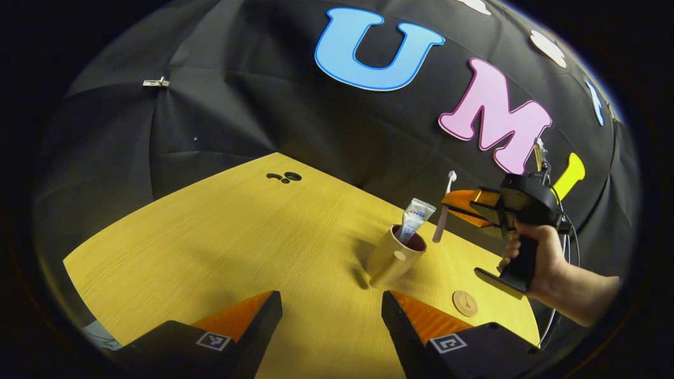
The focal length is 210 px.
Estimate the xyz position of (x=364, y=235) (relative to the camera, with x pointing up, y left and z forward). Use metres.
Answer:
(-0.116, -0.063, 0.441)

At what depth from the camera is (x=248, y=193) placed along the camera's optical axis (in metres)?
0.422

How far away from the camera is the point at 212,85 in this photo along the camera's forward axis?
1.561ft

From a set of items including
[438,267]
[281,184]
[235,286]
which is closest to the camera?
[235,286]

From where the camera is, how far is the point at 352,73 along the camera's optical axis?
1.548ft

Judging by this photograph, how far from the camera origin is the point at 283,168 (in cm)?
60.4

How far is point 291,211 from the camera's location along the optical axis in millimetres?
424

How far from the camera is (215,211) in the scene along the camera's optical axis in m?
0.328

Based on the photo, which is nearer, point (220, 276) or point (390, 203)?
point (220, 276)

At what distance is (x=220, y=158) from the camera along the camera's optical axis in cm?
63.3

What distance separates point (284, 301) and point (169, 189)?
594mm

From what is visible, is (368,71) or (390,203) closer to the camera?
(368,71)

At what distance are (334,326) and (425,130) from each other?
1.809 feet

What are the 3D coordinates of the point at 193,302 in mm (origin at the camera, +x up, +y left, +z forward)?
(-149, 174, 161)

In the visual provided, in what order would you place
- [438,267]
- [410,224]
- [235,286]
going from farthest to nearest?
1. [438,267]
2. [410,224]
3. [235,286]

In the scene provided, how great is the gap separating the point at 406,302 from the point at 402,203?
56.7 cm

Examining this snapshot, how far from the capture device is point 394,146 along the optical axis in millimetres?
562

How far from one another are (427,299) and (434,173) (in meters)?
0.406

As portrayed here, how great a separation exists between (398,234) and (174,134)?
0.708 m

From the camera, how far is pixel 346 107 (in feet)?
1.773

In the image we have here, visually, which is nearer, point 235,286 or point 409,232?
point 235,286

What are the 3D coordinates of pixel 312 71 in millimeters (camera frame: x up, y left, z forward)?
(393, 68, 496)

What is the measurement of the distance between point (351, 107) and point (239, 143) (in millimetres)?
397
